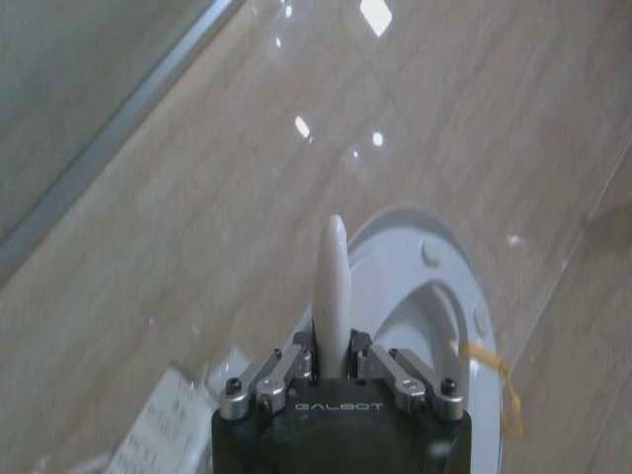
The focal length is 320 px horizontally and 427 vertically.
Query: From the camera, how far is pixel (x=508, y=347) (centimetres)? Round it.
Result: That's 94 centimetres.
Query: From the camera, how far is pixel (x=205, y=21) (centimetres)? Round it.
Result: That's 70 centimetres.
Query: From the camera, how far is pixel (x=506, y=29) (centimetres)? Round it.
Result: That's 97 centimetres.
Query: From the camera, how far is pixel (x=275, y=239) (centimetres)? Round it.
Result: That's 75 centimetres.
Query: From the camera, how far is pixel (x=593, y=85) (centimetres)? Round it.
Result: That's 107 centimetres.
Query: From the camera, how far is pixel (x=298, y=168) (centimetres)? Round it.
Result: That's 78 centimetres.
